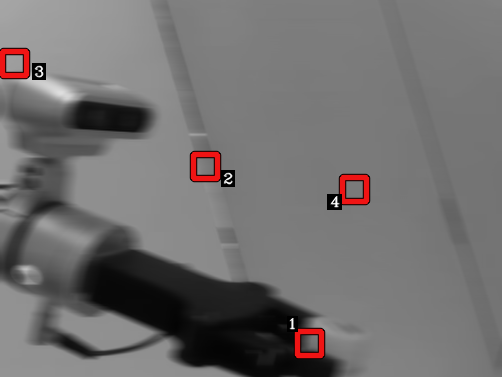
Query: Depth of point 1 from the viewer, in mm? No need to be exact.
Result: 364 millimeters
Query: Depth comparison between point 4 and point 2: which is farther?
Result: point 2
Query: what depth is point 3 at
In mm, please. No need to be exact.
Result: 916 millimeters
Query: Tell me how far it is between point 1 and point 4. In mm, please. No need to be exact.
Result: 421 millimeters
